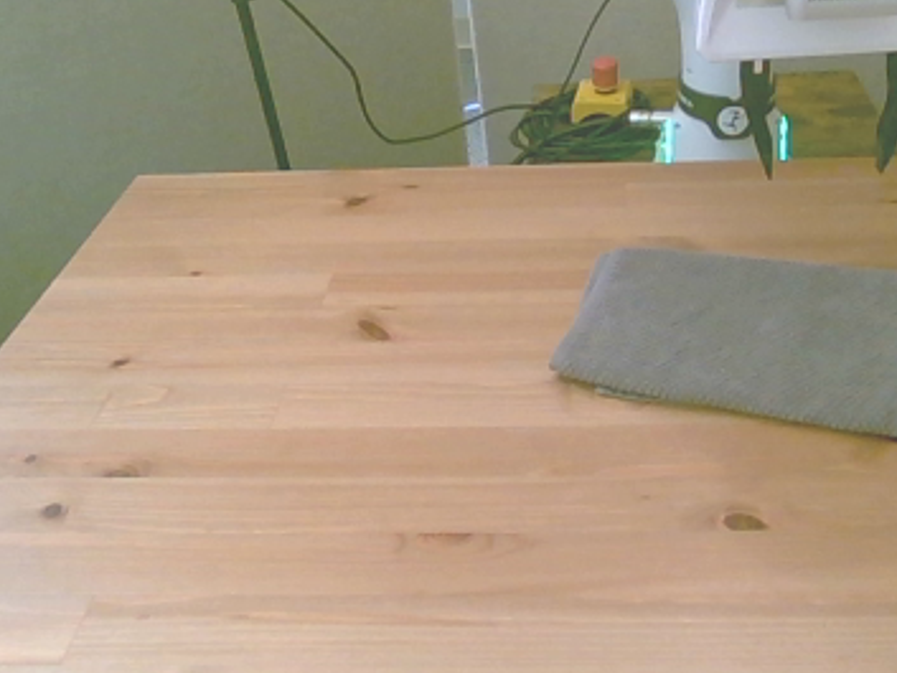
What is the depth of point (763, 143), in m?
0.760
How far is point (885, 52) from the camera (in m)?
0.731
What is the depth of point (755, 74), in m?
0.735
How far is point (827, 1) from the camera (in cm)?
70.2
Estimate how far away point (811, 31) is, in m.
0.712
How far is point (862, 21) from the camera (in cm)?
70.8
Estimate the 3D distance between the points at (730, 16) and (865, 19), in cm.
9.6
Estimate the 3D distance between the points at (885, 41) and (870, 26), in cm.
1.7
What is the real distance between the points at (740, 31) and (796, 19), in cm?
4.0
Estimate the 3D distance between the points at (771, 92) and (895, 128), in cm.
10.0
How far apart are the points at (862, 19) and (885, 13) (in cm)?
1.6
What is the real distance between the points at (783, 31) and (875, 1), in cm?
6.6
